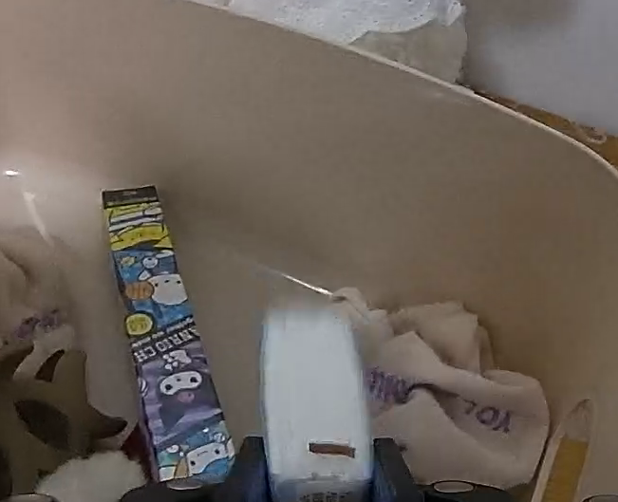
Find the depth of the spot at pixel 31,391. Use a full sentence. Measured from the camera, the spot at pixel 31,391 is 21.0 cm away.
From this vantage point, how far off is the spot at pixel 522,452? Use a full sentence. The camera's distance to the spot at pixel 522,452 comes out to 20.0 cm.
Can you estimate how far the spot at pixel 159,65 is from the spot at pixel 31,391? Use a full sentence. A string stretched from the spot at pixel 31,391 to the spot at pixel 159,65 would measure 12.4 cm.
